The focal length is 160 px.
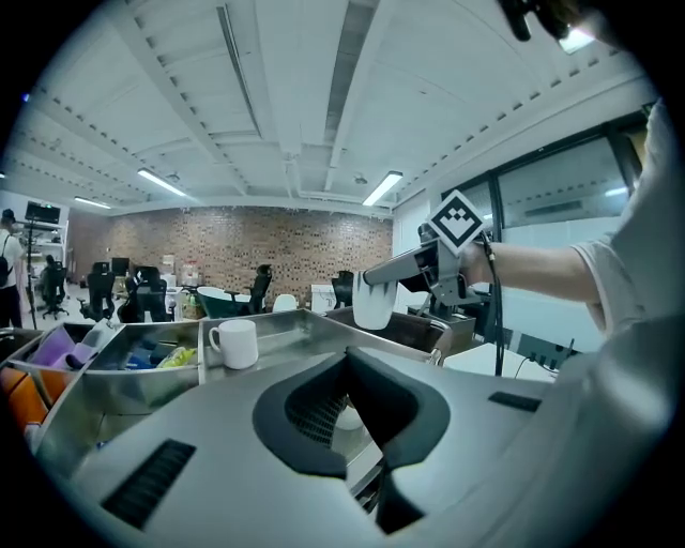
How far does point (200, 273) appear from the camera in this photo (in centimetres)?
290.7

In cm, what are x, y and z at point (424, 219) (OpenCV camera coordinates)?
(145.4, -96.0, 266.9)

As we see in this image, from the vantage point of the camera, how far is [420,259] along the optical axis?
211 mm

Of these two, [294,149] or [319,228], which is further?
[319,228]

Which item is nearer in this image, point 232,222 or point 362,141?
point 362,141

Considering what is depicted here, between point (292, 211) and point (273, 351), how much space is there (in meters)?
3.469

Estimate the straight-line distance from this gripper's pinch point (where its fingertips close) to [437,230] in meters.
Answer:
0.176

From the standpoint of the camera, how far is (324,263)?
352.2cm

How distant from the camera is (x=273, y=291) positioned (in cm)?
330.0

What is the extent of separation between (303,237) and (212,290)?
2.160 metres

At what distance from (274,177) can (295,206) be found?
75.0 centimetres

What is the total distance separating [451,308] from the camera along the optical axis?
173.8 centimetres

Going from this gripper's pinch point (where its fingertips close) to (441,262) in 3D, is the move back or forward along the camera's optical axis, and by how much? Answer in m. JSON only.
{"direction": "forward", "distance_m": 0.084}

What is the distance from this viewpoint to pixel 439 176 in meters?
2.099

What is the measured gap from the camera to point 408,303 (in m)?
3.092

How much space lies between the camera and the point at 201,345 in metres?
0.232

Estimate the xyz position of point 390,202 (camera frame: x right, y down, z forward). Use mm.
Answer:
(1059, -1611, 3457)

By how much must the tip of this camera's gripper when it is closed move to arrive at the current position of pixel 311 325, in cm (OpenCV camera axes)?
(-12.1, 13.5, 44.2)

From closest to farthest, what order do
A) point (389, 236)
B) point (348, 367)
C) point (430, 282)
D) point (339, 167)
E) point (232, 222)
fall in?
point (348, 367) < point (430, 282) < point (339, 167) < point (232, 222) < point (389, 236)

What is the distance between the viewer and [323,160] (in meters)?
2.214

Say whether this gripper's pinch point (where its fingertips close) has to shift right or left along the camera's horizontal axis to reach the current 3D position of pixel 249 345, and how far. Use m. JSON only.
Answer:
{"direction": "left", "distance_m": 0.218}

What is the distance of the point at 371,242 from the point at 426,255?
12.040ft

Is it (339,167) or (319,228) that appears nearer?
(339,167)

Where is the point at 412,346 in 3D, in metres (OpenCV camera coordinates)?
(0.273, 0.293, 0.583)

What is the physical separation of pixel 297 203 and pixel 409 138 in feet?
8.176

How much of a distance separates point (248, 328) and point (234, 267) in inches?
138.10

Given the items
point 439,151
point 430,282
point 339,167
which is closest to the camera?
point 430,282
